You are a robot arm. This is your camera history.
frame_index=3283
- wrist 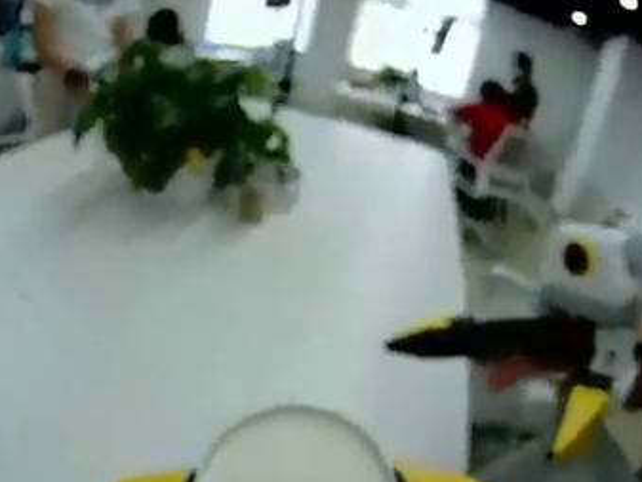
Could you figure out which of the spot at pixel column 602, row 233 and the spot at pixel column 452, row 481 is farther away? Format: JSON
{"result": "spot at pixel column 602, row 233"}
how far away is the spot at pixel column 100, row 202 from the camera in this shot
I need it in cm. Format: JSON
{"result_cm": 71.3}
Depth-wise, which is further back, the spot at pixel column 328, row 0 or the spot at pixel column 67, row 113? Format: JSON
{"result": "spot at pixel column 328, row 0"}
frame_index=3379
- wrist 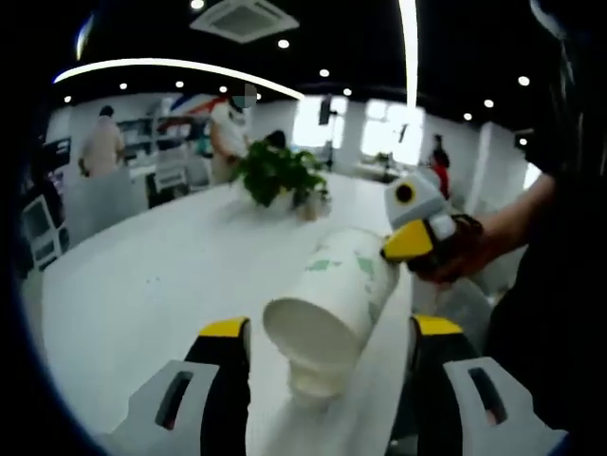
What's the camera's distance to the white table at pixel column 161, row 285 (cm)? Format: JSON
{"result_cm": 36.8}
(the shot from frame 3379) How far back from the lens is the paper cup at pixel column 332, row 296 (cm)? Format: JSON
{"result_cm": 8.7}
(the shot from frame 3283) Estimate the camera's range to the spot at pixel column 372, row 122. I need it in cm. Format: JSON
{"result_cm": 336.1}
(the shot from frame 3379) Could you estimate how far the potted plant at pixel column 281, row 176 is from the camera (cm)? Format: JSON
{"result_cm": 71.8}
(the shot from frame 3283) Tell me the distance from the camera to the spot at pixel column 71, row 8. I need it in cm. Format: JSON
{"result_cm": 103.3}
